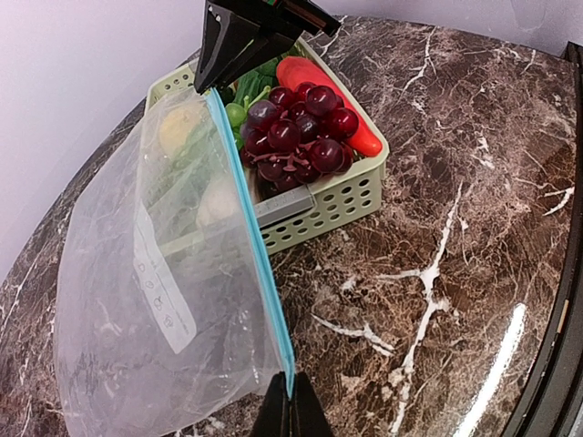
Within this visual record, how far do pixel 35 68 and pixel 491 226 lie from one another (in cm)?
69.9

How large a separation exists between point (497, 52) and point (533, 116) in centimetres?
14.5

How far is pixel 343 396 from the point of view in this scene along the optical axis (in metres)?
0.20

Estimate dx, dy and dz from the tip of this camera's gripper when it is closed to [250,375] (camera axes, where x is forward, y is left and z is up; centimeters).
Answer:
(13.7, 2.9, -7.1)

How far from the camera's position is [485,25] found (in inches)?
15.72

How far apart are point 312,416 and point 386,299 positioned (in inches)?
7.20

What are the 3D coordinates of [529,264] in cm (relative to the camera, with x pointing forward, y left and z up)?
(20.2, -20.5, -3.7)

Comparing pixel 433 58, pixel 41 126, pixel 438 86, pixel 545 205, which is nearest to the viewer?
pixel 545 205

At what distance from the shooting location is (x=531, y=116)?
0.882ft

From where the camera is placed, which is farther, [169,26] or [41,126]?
[169,26]

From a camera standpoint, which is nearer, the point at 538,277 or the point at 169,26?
the point at 538,277

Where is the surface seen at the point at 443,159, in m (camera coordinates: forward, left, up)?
(0.280, -0.159, 0.059)

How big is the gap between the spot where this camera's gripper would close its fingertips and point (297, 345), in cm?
15.0

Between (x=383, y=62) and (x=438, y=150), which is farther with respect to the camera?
(x=383, y=62)

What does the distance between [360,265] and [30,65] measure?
611 millimetres

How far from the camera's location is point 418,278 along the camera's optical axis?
0.23 m

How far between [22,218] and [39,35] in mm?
349

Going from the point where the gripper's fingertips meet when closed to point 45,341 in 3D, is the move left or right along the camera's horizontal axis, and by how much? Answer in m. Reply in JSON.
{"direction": "left", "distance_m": 0.331}

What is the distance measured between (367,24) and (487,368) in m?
0.53

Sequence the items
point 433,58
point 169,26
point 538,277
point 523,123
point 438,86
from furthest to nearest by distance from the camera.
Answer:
point 169,26 > point 433,58 > point 438,86 > point 523,123 > point 538,277

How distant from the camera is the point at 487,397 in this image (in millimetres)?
167

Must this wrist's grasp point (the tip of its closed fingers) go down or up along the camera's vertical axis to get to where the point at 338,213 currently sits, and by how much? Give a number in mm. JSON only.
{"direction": "up", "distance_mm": 59}

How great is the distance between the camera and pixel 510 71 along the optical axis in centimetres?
31.2

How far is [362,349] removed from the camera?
0.22 metres

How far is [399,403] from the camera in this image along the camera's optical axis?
188mm

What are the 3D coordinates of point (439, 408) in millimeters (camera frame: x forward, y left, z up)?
(176, -112, -135)

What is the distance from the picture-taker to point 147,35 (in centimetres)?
53.3
